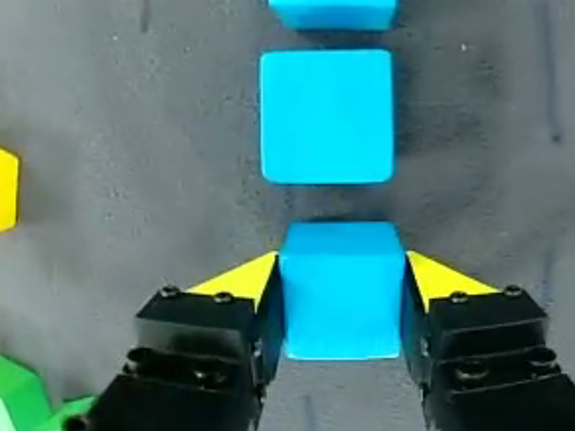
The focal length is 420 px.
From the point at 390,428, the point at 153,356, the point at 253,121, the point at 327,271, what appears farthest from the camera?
the point at 390,428

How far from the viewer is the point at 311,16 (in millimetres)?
97

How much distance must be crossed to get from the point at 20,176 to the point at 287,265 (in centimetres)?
12.2

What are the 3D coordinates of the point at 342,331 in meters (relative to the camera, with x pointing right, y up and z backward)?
(0.013, -0.029, -0.101)

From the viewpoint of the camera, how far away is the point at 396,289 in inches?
3.80

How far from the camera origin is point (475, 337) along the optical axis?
6.7 cm

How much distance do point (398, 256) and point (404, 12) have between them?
0.070 m

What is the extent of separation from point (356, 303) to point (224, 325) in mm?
36

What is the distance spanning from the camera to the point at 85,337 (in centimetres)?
15.9

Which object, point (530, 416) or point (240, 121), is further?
point (240, 121)

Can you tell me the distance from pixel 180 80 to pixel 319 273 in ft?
0.244

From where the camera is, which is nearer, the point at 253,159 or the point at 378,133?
the point at 378,133

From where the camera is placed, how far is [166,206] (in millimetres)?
136

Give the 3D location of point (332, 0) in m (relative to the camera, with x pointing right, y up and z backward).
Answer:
(0.009, 0.048, -0.085)

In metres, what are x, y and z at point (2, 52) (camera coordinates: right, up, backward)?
(-0.124, 0.057, -0.137)

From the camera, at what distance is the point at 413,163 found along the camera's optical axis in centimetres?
11.9

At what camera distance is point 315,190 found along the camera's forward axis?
0.414 ft

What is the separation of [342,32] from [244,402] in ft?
0.330

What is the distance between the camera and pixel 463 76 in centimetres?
11.0

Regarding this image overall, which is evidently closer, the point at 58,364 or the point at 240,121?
the point at 240,121

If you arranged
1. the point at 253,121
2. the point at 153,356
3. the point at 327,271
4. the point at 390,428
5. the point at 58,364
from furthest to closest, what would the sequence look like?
the point at 58,364
the point at 390,428
the point at 253,121
the point at 327,271
the point at 153,356

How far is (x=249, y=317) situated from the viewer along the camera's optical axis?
78mm
